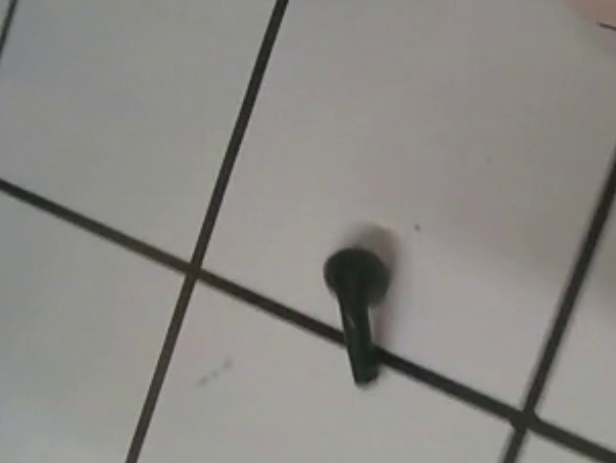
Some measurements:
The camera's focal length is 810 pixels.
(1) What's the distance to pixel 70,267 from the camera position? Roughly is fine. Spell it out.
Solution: Twenty-five centimetres.
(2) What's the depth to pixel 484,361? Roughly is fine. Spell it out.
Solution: Eighteen centimetres.
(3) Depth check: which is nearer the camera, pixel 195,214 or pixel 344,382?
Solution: Pixel 344,382.
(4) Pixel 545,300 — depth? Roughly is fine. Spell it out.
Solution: Seventeen centimetres.
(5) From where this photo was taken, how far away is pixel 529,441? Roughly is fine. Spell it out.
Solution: Seventeen centimetres.
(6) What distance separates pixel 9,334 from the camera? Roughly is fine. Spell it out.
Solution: Twenty-six centimetres.
